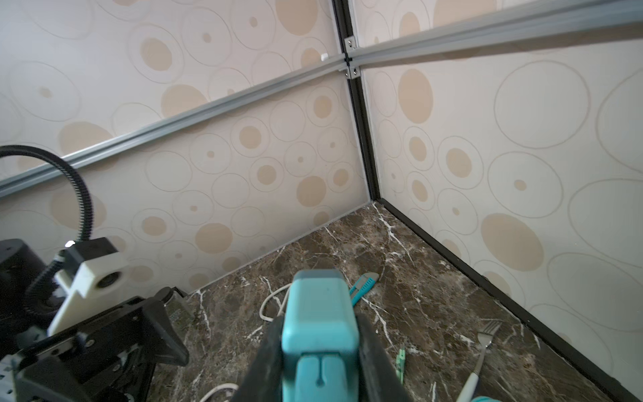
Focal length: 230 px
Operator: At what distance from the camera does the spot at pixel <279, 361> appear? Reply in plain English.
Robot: Close to 7.4 cm.
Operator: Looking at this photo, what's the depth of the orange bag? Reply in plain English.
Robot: No orange bag in view, so I can't say.
